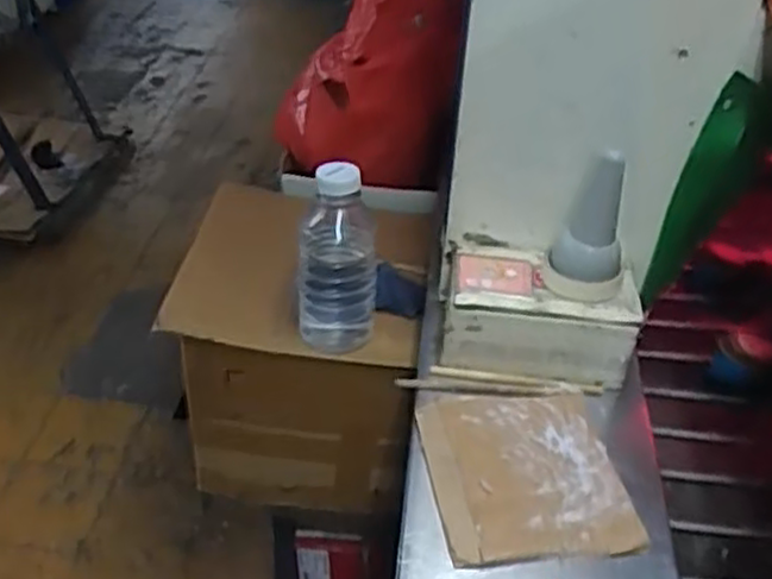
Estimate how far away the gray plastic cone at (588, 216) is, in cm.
84.3
